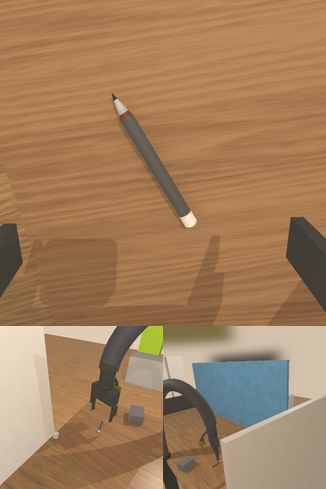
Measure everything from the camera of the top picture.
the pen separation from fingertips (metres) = 0.060
